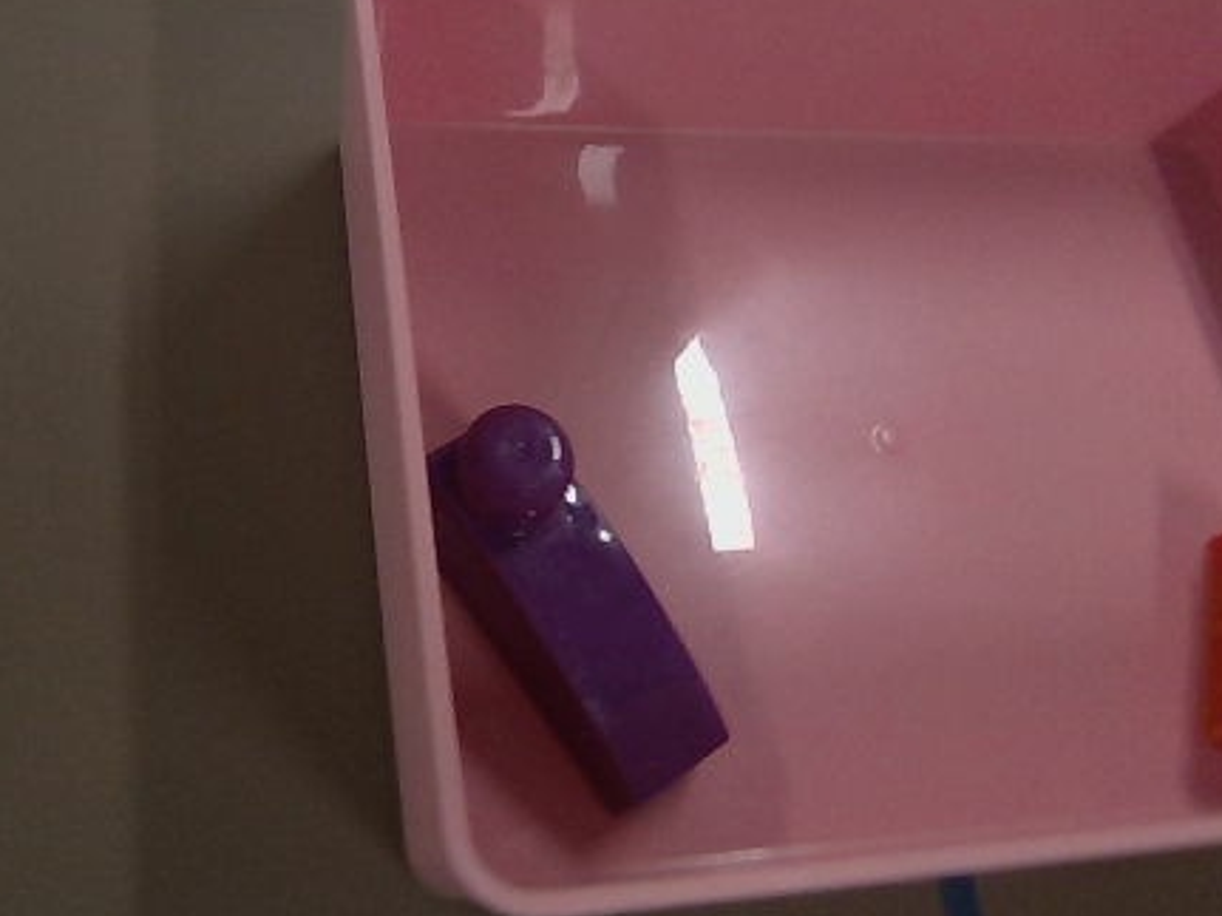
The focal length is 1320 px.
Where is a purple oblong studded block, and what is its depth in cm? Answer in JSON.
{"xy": [540, 568], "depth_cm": 30.4}
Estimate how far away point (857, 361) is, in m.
0.396
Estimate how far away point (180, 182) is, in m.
0.381
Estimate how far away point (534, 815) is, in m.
0.319
